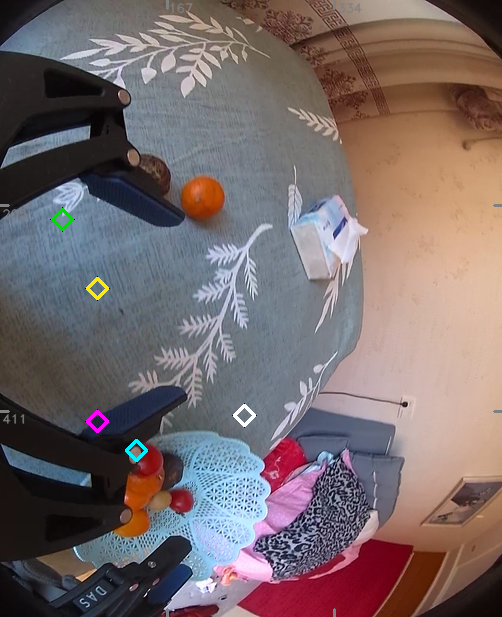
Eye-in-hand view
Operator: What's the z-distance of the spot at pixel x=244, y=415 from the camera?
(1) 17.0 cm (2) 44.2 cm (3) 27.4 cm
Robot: 3
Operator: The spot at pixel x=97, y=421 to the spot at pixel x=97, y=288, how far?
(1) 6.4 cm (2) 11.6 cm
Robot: 2
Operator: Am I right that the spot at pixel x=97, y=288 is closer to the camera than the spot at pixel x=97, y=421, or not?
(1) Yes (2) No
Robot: 2
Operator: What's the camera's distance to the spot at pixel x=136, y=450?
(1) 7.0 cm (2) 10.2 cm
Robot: 1
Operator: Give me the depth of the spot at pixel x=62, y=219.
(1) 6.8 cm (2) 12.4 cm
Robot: 2
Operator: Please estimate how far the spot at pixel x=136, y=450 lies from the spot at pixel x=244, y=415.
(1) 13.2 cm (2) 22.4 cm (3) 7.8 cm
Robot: 2
